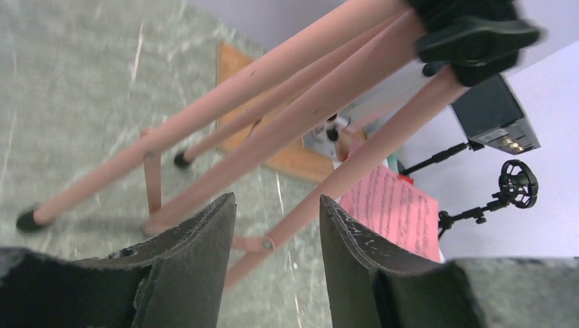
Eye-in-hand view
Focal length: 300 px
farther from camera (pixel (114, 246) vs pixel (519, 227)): pixel (519, 227)
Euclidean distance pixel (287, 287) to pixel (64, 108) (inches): 12.9
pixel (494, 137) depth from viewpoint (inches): 11.3
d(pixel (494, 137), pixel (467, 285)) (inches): 12.5
